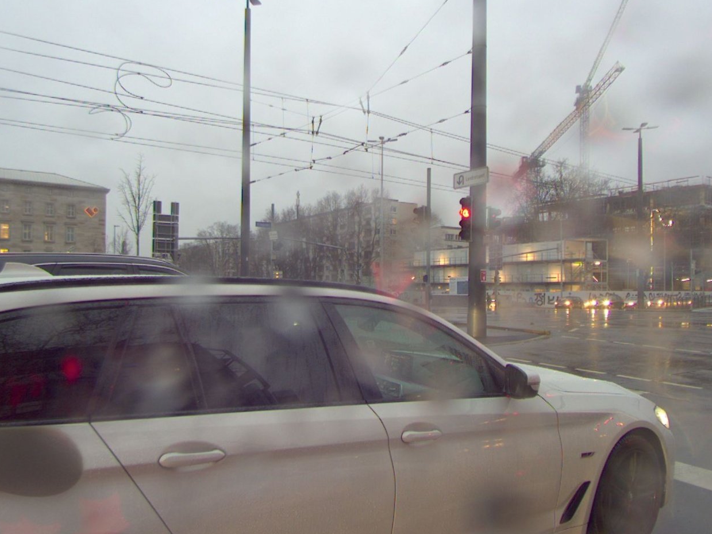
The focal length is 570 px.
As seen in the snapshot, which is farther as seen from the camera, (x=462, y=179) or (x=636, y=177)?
(x=636, y=177)

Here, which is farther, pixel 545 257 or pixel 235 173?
pixel 545 257

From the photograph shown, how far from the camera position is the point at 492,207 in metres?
14.9

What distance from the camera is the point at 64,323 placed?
185cm

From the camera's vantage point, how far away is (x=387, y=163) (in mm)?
15290

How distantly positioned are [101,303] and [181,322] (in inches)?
12.1

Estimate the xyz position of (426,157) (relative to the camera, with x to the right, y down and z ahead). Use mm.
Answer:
(1827, -2759, 15235)

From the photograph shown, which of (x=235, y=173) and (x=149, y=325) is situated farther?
(x=235, y=173)

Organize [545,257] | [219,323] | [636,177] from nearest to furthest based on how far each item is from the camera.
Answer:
1. [219,323]
2. [636,177]
3. [545,257]

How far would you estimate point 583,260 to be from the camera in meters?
77.3

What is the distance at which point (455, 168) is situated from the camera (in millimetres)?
15306

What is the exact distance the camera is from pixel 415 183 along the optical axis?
50.7 ft

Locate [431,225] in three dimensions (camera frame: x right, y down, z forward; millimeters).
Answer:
(2011, -1070, 15555)

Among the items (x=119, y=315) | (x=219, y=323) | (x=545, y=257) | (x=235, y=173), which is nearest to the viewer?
(x=119, y=315)

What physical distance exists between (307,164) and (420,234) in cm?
675

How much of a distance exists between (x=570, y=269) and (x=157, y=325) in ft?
269

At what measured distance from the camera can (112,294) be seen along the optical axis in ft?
6.28

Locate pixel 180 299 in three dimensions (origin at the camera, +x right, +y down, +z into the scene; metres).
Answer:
(-0.66, 0.12, 2.08)

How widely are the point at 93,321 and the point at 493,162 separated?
13852mm

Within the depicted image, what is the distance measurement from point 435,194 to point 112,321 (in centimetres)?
1403

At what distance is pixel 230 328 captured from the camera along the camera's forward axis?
7.44ft

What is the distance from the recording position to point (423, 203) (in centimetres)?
1657

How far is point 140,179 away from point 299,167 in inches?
248
